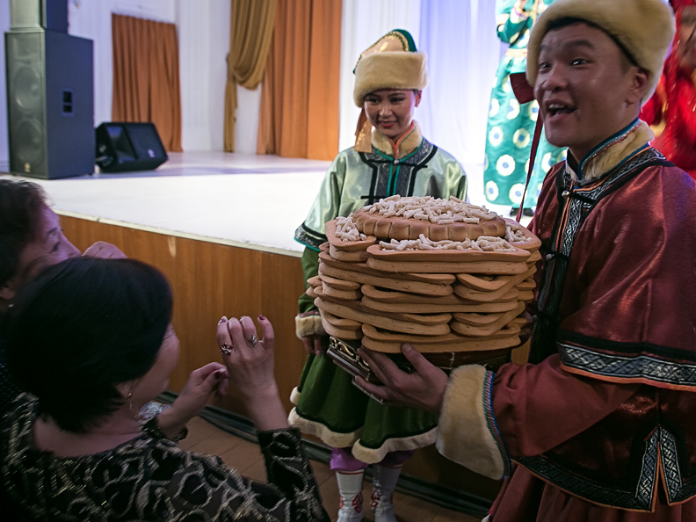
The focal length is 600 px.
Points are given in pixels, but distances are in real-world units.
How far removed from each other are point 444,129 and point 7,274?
219 inches

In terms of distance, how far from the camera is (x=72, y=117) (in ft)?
16.2

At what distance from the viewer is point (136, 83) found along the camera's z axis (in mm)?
7941

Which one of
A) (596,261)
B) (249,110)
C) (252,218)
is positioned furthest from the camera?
(249,110)

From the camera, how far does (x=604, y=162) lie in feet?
2.81

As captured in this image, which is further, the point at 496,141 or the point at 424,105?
the point at 424,105

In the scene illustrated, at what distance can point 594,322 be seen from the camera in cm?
75

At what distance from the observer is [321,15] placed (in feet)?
24.3

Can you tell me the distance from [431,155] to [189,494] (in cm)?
120

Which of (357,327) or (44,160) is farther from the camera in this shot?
(44,160)

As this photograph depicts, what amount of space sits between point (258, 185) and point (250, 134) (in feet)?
14.6

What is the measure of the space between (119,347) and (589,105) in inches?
28.7

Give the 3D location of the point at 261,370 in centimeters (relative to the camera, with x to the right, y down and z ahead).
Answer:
(-14, 17, 95)

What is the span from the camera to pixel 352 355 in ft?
2.86

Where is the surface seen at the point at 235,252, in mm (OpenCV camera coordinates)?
(-446, -34, 2380)

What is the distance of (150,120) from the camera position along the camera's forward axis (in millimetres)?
8184

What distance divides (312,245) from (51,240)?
664mm

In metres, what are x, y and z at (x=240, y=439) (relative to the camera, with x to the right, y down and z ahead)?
(-0.43, 0.71, 2.42)

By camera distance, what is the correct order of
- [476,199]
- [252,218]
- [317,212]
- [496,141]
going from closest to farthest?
[317,212] → [252,218] → [496,141] → [476,199]

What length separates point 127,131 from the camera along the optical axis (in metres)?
5.66

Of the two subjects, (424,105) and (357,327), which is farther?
(424,105)

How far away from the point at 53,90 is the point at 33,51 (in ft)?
1.04

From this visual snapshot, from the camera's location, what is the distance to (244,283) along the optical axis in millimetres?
2381
